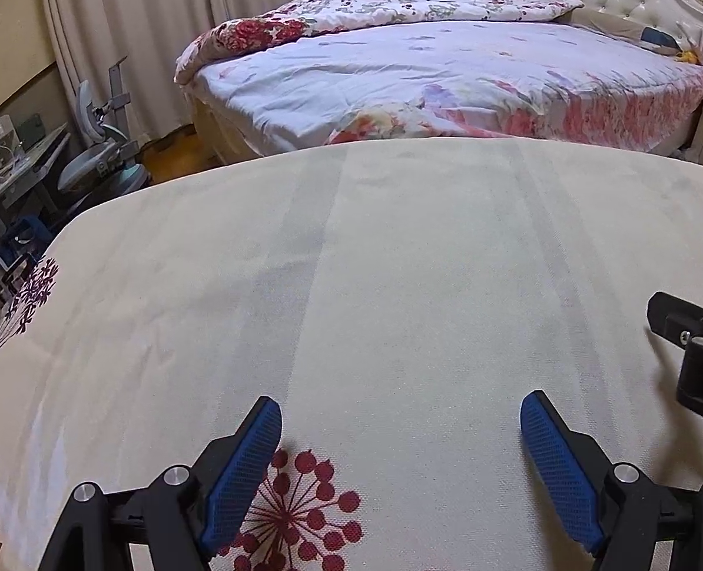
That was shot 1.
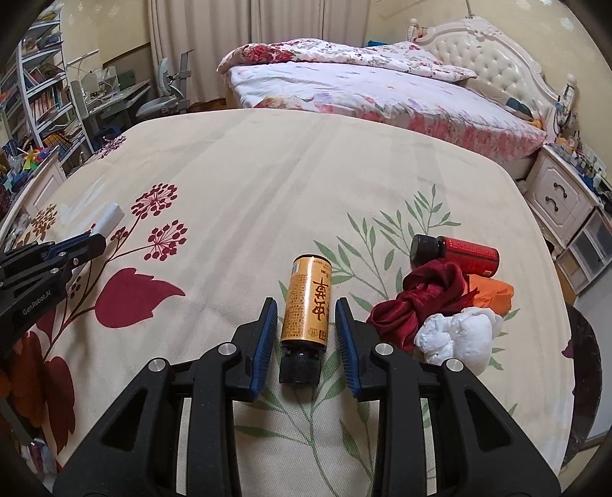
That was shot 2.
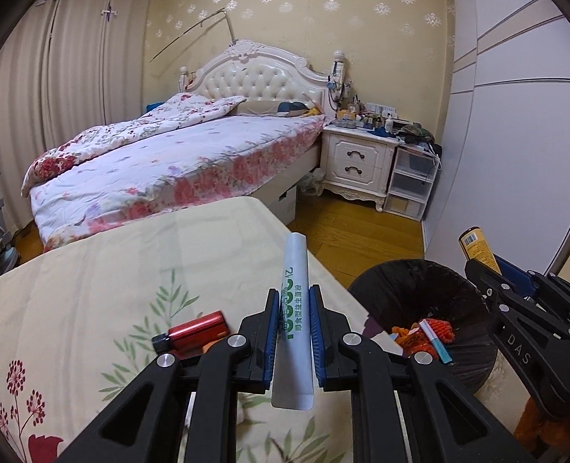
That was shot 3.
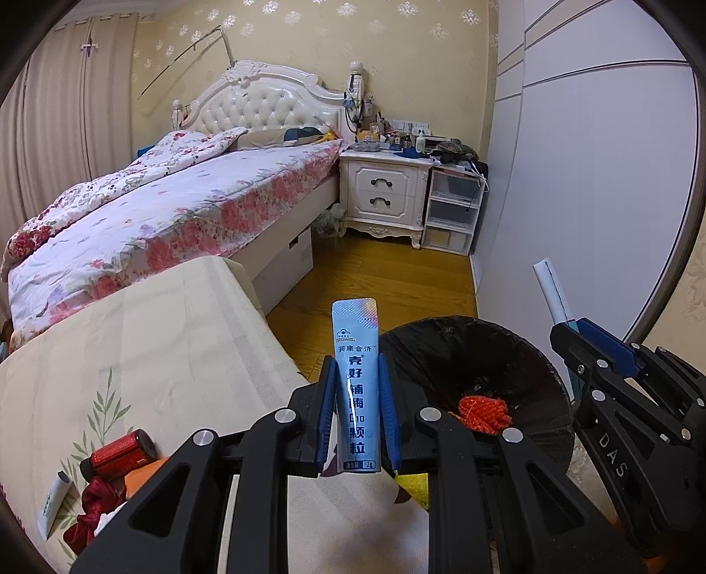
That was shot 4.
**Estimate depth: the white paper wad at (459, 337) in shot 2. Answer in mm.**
approximately 91mm

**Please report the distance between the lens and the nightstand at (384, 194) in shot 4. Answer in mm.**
approximately 1499mm

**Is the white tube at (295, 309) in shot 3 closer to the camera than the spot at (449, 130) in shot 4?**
yes

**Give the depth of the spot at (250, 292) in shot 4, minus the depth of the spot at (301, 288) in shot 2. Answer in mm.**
303mm

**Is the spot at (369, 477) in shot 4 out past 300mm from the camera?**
no

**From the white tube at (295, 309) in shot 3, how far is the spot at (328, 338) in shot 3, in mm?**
approximately 30mm

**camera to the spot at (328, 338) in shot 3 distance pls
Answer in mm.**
approximately 79mm

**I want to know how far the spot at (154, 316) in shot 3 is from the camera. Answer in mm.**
approximately 200mm

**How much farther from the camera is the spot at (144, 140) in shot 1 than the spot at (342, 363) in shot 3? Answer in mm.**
2048mm

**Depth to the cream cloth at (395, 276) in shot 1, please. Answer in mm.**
approximately 169mm

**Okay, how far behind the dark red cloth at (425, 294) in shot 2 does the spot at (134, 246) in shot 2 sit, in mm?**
approximately 45mm

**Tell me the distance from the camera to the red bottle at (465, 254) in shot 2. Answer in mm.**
approximately 136mm

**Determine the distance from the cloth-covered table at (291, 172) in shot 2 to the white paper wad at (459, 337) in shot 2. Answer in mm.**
approximately 199mm

